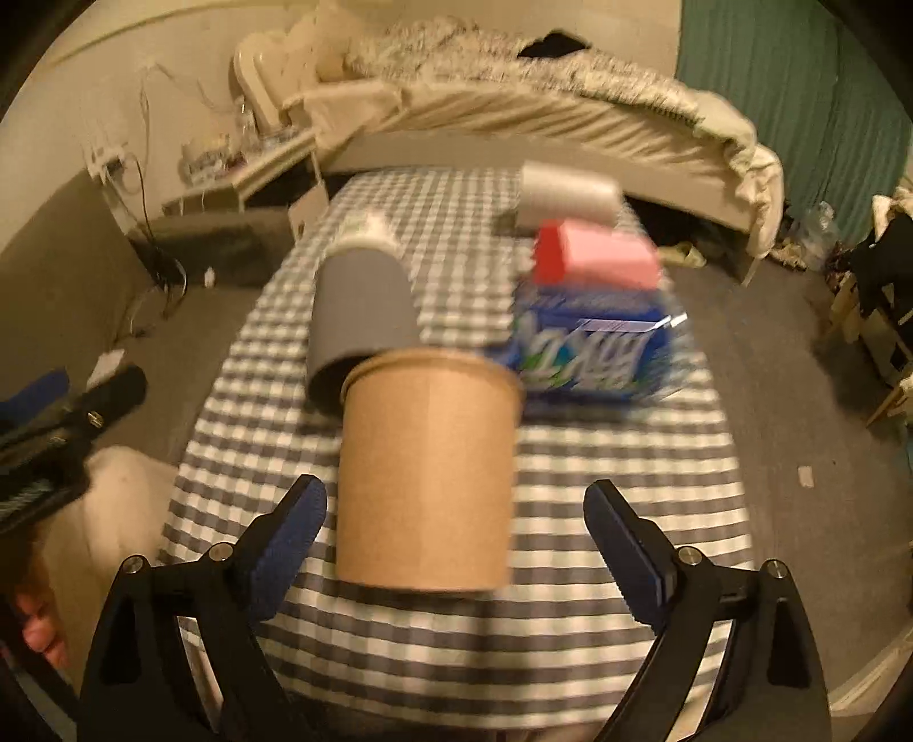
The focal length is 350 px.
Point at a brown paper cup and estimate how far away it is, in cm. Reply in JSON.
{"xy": [429, 421], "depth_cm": 12.8}
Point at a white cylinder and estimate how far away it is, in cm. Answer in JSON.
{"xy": [553, 192], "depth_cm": 29.0}
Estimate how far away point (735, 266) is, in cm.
113.9
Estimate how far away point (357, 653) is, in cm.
13.5
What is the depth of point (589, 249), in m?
0.229
